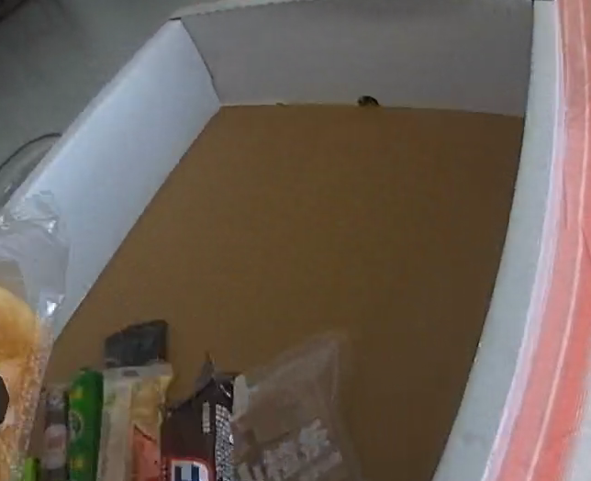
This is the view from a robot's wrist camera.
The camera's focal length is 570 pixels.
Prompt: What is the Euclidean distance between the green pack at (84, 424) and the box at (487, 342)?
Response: 207 millimeters

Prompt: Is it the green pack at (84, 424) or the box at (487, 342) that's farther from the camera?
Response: the green pack

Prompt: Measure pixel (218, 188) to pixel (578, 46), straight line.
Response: 332 millimeters

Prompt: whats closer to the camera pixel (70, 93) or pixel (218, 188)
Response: pixel (218, 188)

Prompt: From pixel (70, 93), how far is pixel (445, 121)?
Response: 1959 millimeters

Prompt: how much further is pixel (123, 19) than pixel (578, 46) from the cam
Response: 1989 millimeters

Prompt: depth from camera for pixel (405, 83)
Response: 401 millimeters

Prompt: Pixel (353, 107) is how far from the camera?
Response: 432 millimeters

